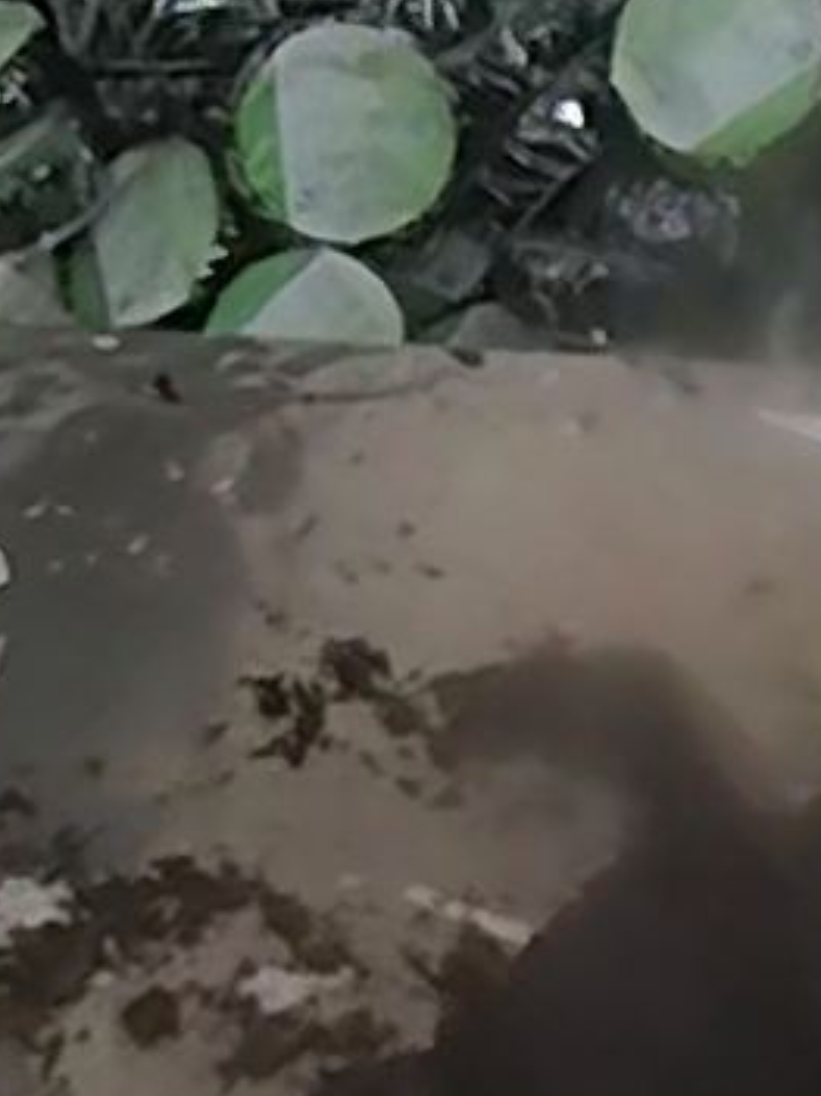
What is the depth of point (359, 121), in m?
1.349
